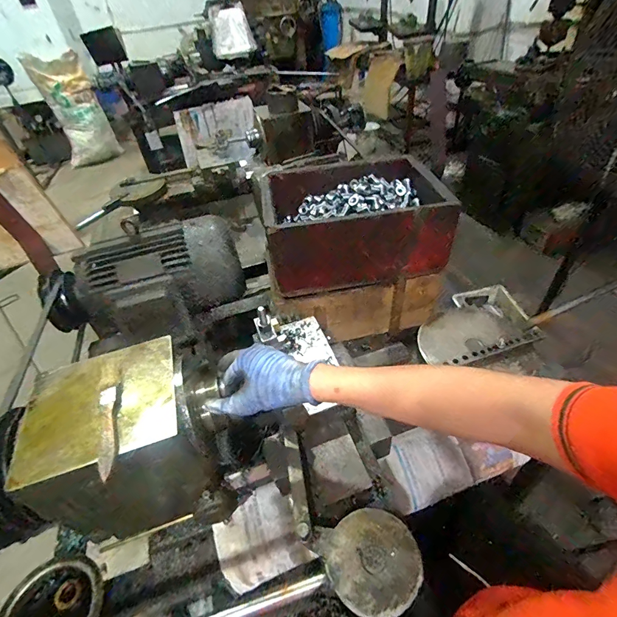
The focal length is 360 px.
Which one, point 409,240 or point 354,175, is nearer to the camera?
point 409,240

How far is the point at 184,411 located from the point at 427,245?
51.1 cm

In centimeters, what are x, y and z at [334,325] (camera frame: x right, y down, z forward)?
(5.7, 3.7, 78.1)

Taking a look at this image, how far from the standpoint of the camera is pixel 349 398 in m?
0.382

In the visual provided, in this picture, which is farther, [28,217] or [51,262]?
[51,262]

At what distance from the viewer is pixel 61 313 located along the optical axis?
69.7 centimetres

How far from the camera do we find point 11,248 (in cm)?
81.3

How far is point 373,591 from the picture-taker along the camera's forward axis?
14.64 inches

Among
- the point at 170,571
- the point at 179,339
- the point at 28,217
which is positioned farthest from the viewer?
the point at 28,217

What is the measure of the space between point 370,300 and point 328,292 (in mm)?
100

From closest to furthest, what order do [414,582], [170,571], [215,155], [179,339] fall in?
[414,582] < [170,571] < [179,339] < [215,155]

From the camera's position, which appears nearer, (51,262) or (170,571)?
(170,571)

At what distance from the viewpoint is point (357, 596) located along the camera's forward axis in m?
0.370

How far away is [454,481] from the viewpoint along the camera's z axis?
58.5cm

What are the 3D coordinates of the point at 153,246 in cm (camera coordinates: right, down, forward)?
(-29.6, -11.8, 68.0)

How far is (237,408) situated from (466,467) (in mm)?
419

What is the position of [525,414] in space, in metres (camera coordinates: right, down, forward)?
(0.196, 0.095, 0.320)

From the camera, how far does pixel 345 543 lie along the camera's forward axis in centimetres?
40.6

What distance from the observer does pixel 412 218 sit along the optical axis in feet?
2.062

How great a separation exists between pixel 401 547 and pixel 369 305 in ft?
1.517

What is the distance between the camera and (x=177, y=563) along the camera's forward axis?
55.2 cm

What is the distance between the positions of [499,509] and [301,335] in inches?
16.75

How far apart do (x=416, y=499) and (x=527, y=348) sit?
312 millimetres
